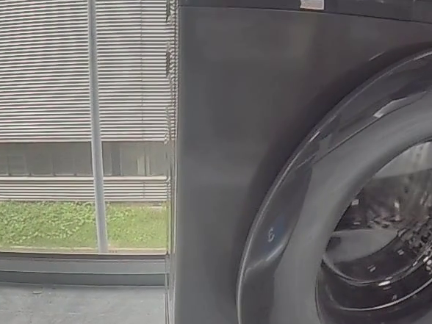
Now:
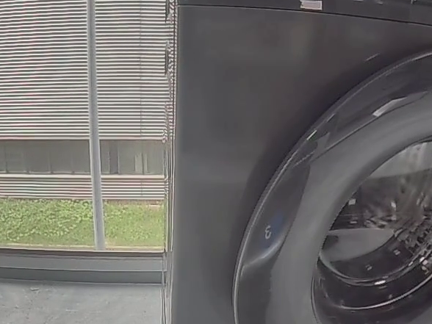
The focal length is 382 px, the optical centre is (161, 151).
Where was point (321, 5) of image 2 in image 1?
[323, 4]
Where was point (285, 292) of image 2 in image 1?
[289, 294]
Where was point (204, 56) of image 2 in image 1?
[205, 57]
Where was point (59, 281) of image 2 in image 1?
[63, 283]
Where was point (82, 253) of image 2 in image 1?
[85, 256]
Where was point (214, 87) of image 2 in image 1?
[216, 88]
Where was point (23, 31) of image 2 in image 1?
[24, 33]
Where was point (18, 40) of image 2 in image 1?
[19, 42]
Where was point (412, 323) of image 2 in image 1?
out of view
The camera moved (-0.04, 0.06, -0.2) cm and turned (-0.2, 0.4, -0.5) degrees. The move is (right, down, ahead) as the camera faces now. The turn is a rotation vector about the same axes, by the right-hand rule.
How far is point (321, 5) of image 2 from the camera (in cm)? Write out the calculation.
In image 1: (323, 4)
Lens distortion: too large to triangulate
Depth ≈ 29.9 cm
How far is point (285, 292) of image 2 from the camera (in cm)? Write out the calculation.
In image 1: (289, 294)
Lens distortion: too large to triangulate
Depth ≈ 35.2 cm
